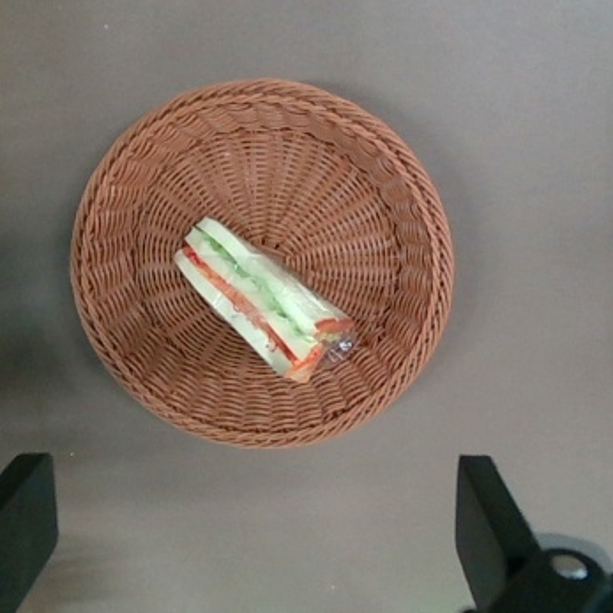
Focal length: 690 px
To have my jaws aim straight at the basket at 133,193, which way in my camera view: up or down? up
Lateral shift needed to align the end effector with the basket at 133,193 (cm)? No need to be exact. 13 to the left
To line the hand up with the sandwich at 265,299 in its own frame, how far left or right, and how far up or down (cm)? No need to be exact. 2 to the left / 4 down
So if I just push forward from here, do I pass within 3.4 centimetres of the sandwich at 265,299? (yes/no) No.
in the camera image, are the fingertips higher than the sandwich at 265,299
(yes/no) No.
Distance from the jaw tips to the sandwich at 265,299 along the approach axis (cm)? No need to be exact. 32
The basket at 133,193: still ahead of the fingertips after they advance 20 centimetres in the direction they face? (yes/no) Yes.
